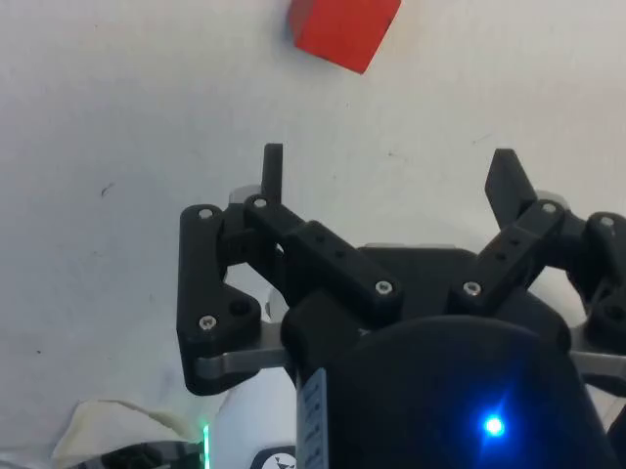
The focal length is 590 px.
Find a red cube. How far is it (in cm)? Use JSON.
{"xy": [342, 31], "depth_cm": 34.9}
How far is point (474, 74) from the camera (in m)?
0.438
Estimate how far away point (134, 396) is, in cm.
63.5
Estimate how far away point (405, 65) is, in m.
0.427
